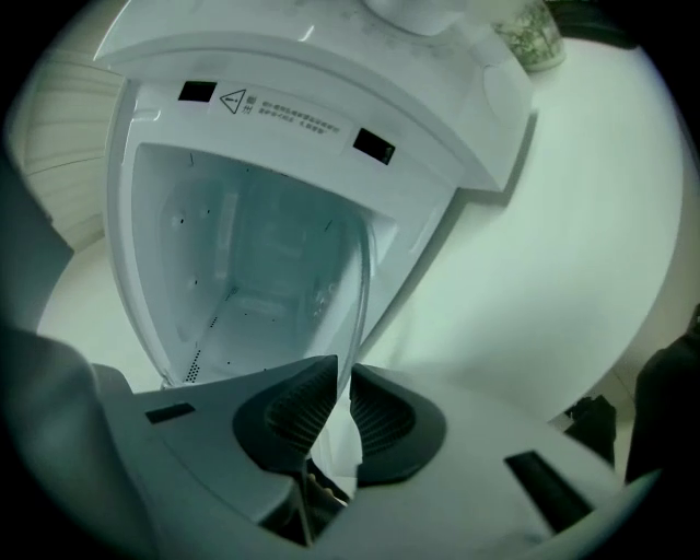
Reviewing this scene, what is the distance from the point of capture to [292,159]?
0.068 metres

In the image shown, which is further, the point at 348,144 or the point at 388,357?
the point at 388,357

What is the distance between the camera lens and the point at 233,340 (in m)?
0.266

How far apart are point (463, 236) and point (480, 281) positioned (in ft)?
0.121

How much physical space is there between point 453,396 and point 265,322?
371 mm

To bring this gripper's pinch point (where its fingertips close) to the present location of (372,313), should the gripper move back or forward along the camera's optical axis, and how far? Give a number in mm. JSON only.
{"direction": "forward", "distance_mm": 32}

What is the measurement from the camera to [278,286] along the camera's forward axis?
1.260 ft

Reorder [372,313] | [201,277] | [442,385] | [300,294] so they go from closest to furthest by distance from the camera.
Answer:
1. [442,385]
2. [372,313]
3. [201,277]
4. [300,294]

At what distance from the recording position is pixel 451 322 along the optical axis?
10.9cm

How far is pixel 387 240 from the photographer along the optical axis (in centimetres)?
10.6

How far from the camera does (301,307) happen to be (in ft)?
1.292

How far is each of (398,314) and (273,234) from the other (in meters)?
0.292

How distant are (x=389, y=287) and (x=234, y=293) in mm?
376

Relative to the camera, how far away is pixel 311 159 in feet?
0.229

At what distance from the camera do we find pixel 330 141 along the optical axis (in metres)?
0.067

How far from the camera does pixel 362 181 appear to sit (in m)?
0.081

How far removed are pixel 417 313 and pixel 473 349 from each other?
0.057 metres

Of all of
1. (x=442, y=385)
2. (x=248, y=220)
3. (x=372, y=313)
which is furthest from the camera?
(x=248, y=220)

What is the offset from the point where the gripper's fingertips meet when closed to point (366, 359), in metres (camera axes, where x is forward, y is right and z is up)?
(0.073, 0.027, -0.039)

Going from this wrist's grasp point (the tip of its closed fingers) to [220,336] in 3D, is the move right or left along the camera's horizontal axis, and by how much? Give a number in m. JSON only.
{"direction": "left", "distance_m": 0.233}

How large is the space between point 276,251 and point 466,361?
1.191 feet

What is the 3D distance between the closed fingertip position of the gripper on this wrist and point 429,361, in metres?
0.071

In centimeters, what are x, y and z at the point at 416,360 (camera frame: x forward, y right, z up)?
(12.6, 5.7, -6.8)

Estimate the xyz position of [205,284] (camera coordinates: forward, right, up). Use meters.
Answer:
(0.237, -0.253, -0.010)

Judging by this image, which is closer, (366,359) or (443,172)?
(443,172)

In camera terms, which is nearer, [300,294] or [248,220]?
[248,220]

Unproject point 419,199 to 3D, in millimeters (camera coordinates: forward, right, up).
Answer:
(92, 44, 50)
